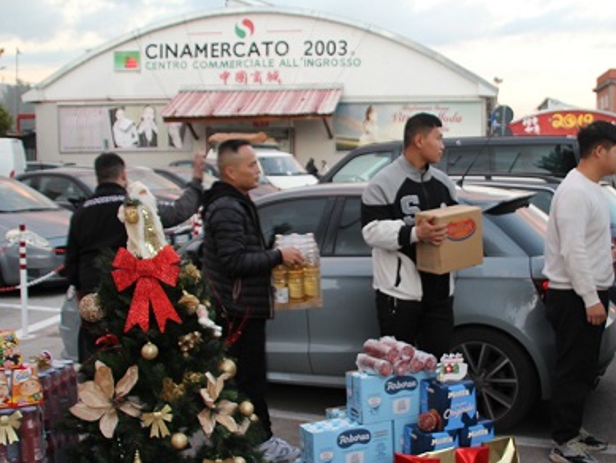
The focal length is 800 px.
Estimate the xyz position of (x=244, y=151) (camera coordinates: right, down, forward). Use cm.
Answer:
(-35, -44, 452)

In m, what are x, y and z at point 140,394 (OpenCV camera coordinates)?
(-0.71, 0.69, 3.50)

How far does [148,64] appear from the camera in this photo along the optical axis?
104ft

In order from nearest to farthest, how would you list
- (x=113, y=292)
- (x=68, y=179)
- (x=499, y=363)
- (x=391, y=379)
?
(x=113, y=292) → (x=391, y=379) → (x=499, y=363) → (x=68, y=179)

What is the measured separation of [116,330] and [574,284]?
2.43 meters

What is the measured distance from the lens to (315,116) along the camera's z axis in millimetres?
29542

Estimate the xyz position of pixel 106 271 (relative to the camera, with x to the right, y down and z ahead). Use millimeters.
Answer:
(-855, 173, 3542)

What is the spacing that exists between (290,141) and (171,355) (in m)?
28.5

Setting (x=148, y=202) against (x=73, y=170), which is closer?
(x=148, y=202)

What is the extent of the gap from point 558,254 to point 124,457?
2539 millimetres

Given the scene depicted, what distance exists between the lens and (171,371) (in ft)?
11.6

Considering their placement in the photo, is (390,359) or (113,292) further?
(390,359)

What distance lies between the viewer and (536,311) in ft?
16.2

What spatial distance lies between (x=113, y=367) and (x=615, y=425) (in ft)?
11.4

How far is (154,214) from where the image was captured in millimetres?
3639

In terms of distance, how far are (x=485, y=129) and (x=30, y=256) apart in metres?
21.2

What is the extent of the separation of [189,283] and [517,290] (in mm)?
2317

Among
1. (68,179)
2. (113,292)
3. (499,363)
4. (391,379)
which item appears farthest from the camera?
(68,179)

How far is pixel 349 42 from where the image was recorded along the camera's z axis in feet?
98.3

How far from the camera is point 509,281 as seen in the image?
198 inches

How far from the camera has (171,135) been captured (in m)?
32.3

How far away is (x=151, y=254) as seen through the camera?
3522mm

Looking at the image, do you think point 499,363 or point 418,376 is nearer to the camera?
point 418,376
